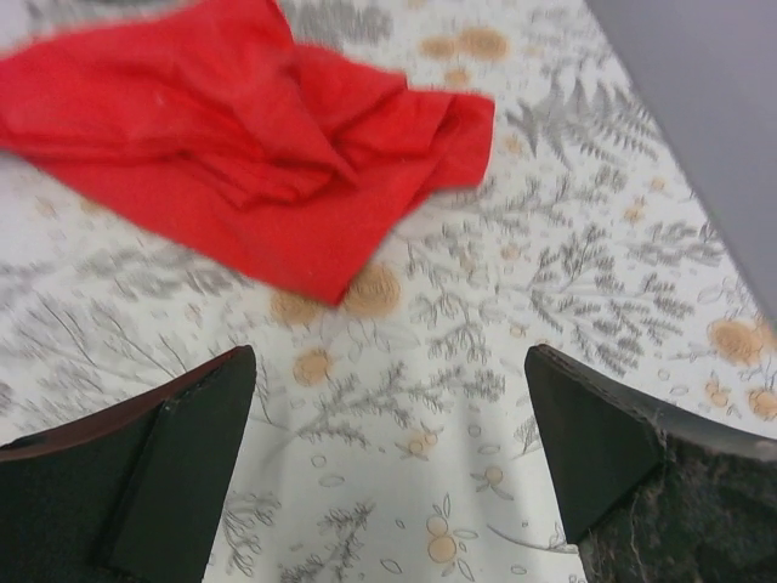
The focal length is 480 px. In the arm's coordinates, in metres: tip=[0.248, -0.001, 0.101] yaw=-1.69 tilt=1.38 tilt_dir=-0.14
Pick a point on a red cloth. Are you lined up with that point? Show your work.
Red cloth: at (271, 152)
Spot straight below the gripper: (375, 434)
Gap right in the image ~ -0.066 m
Gap up in the image ~ 0.156 m
Image right, in the arm's axes = (cos(yaw), sin(yaw)) = (cos(-1.69), sin(-1.69)) = (-0.119, -0.993)
Image up, in the arm's axes = (-sin(yaw), cos(yaw)) = (0.993, -0.119)
Move = gap right * image right + gap up * image up = -0.066 * (-0.119, -0.993) + 0.156 * (0.993, -0.119) = (0.163, 0.047) m
Target = tip + move = (0.248, -0.001) + (0.163, 0.047) = (0.411, 0.046) m
Length of the move = sqrt(0.163**2 + 0.047**2) = 0.170 m
Lined up (within 0.02 m)? 0.170 >= 0.02, so no
